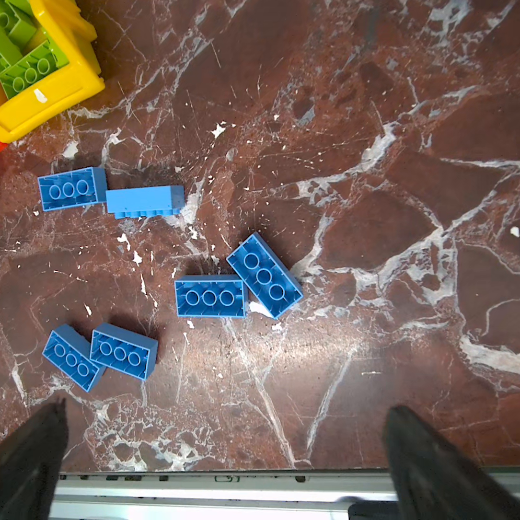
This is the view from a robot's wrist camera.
Which way, left or right in the camera's view, would the side-lying lego at (122, 349) move if kicked on the side turned toward the blue brick at (256, 263)?
Left

Suppose the picture is mirrored top-to-bottom. Is the blue brick at (256, 263) then to the right or left of the side-lying lego at (122, 349)?
Right

